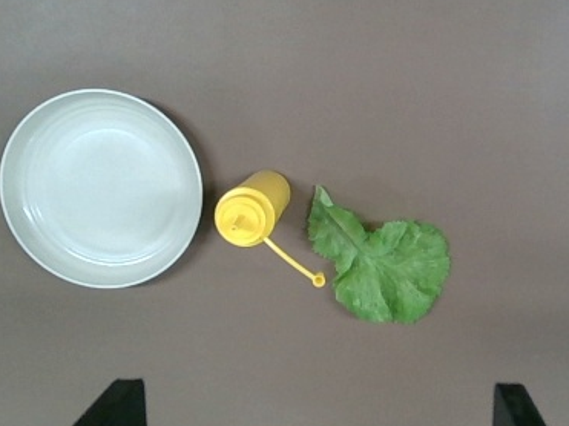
[request] If you stuck a marker halfway between the yellow squeeze bottle at (x=249, y=210) and the green lettuce leaf, which side of the marker would the green lettuce leaf be on, left or right?
[reply] right
[request] Picture this frame reflected across its vertical center line. On which side of the yellow squeeze bottle at (x=249, y=210), left or right, does the green lettuce leaf land?
[reply] left
